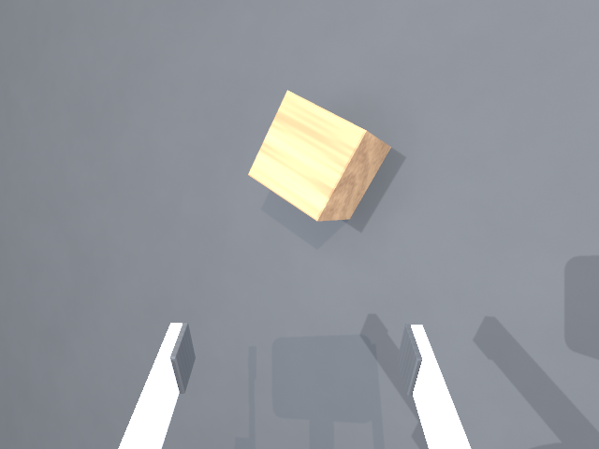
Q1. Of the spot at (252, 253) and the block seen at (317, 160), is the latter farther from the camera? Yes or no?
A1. No.

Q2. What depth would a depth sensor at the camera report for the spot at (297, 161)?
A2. 19.7 cm or so.

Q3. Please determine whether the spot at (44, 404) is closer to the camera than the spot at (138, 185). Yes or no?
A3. No.

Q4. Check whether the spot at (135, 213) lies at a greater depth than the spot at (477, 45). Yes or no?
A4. Yes.

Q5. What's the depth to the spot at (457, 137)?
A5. Its depth is about 20.8 cm.

